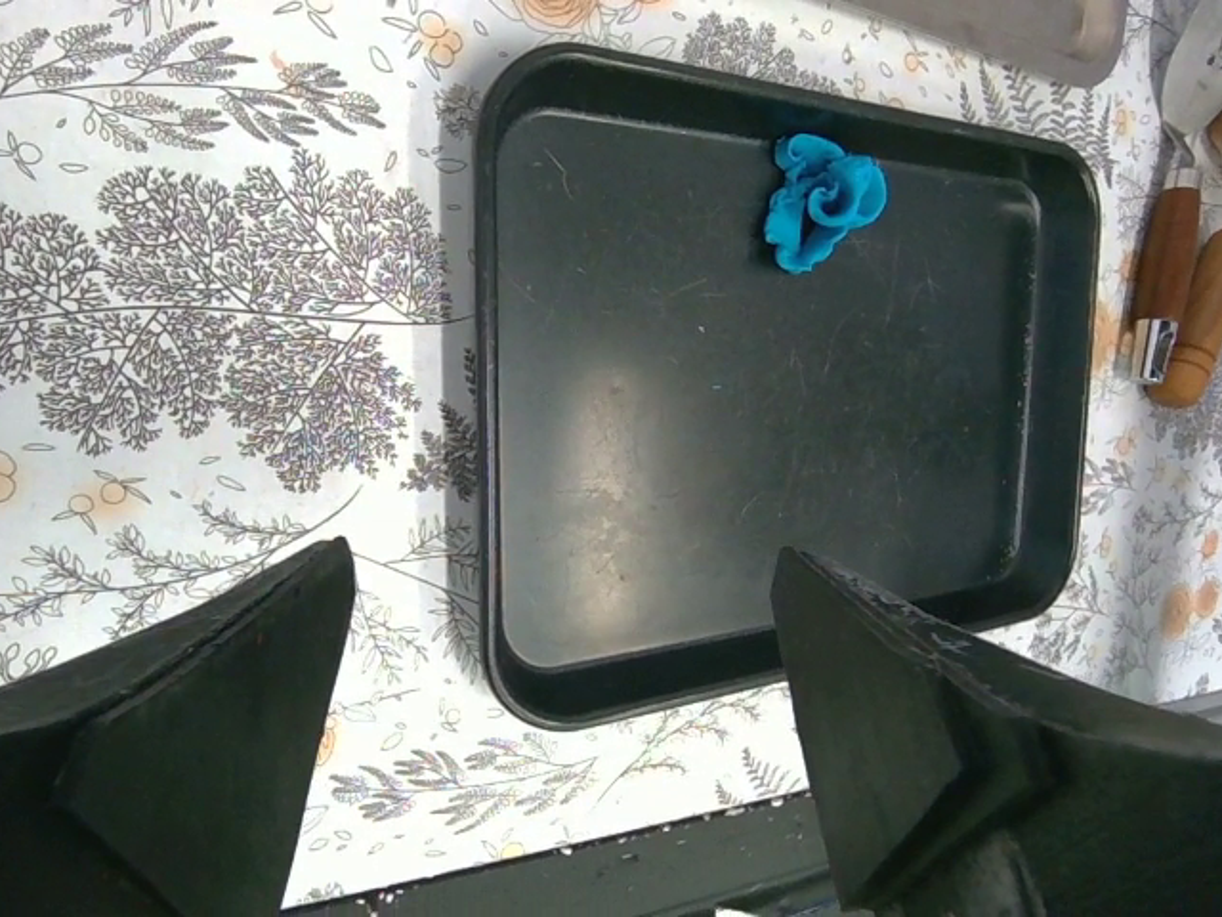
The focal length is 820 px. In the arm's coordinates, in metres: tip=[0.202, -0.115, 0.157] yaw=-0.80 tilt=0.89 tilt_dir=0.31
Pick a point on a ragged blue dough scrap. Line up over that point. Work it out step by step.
Ragged blue dough scrap: pixel (825, 201)
Going straight down, the gripper lands at: (358, 482)
Gap right in the picture ≈ 0.190 m
Gap up in the picture ≈ 0.108 m
Picture right, in the arm's axes = (cos(yaw), sin(yaw)) = (cos(-0.80), sin(-0.80)) = (0.697, -0.717)
Picture up, in the arm's axes = (-sin(yaw), cos(yaw)) = (0.717, 0.697)
Move = gap right · picture right + gap up · picture up = 0.190 · (0.697, -0.717) + 0.108 · (0.717, 0.697) = (0.210, -0.061) m
Target = tip + move = (0.202, -0.115) + (0.210, -0.061) = (0.412, -0.176) m
Distance to move = √(0.210² + (-0.061)²) = 0.219 m
Lined up to begin with (within 0.02 m)? 0.219 ≥ 0.02, so no
